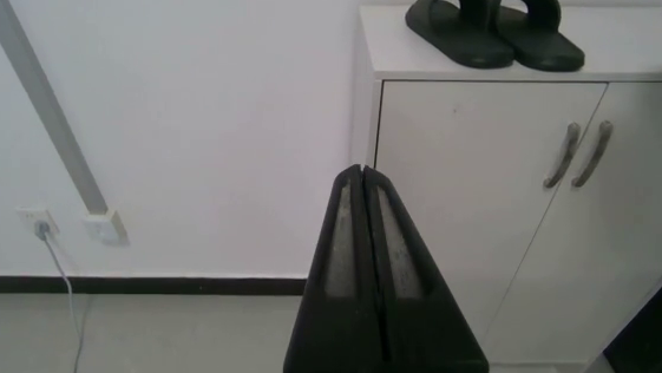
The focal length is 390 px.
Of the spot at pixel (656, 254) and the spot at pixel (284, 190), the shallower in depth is the spot at pixel (656, 254).
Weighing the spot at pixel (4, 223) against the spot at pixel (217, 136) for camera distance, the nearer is the spot at pixel (217, 136).
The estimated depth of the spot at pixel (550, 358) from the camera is 75.8 centimeters.
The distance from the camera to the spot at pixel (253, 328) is 92.4 centimeters.
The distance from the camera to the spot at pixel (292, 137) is 71.8 centimeters.
